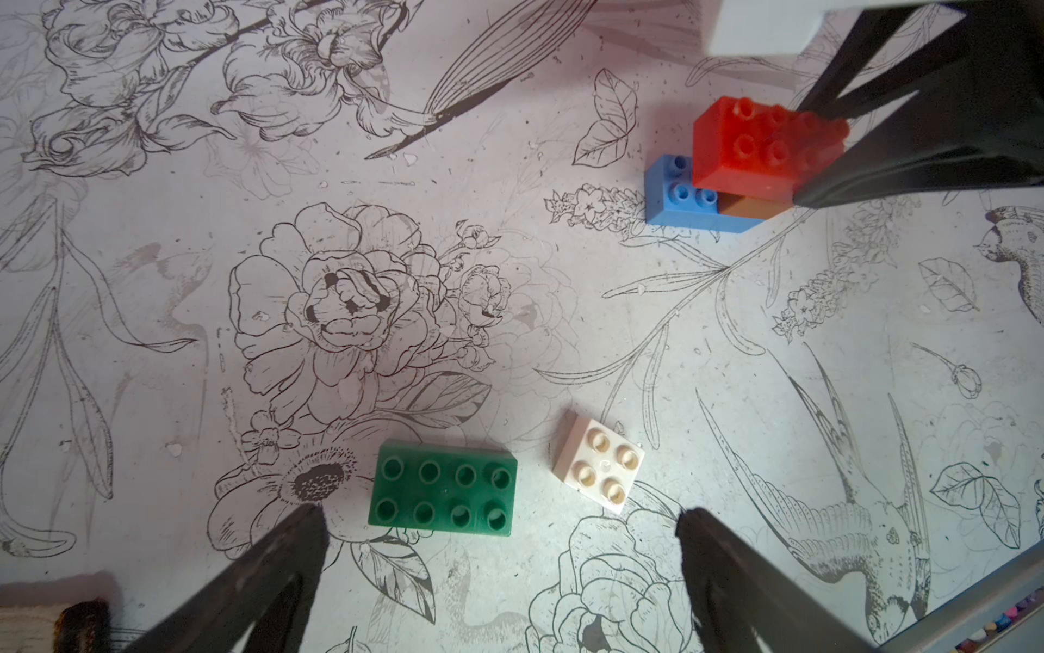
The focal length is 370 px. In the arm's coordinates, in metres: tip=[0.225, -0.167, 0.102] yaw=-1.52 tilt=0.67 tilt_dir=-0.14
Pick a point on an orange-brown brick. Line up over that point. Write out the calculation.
Orange-brown brick: pixel (746, 205)
Spot straight below the gripper: (481, 471)
Error right in the picture ~ 0.136 m
Error up in the picture ~ 0.123 m
Picture right, in the arm's axes = (cos(yaw), sin(yaw)) = (cos(-1.52), sin(-1.52)) = (0.051, -0.999)
Picture up, in the arm's axes = (-sin(yaw), cos(yaw)) = (0.999, 0.051)
Move = error right * picture right + error up * picture up = 0.136 * (0.051, -0.999) + 0.123 * (0.999, 0.051) = (0.130, -0.130) m
New position = tip + move = (0.225, -0.167) + (0.130, -0.130) = (0.355, -0.297) m
Distance to move = sqrt(0.130**2 + (-0.130)**2) = 0.184 m
Lined up before moving (within 0.02 m)? 0.184 >= 0.02, so no
